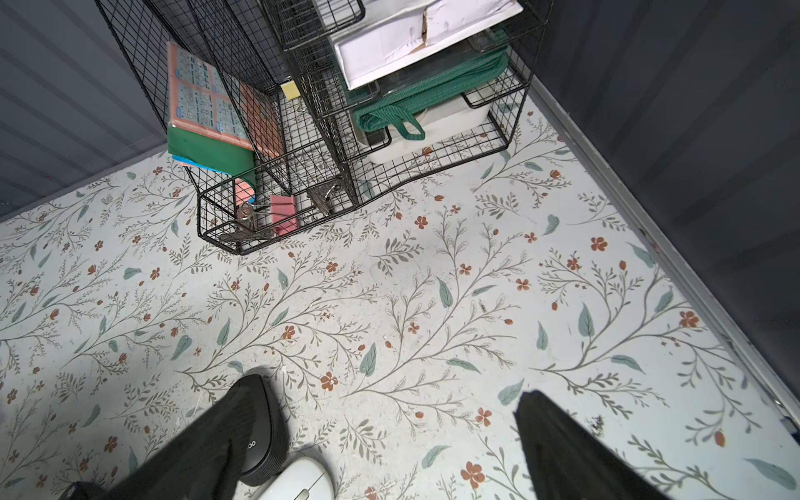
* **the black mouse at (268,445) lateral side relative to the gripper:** Left
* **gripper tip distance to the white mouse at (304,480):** 25 centimetres
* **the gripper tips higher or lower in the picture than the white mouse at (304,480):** Higher
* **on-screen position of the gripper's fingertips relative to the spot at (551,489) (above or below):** Above
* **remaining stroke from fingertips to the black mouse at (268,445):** 10 centimetres
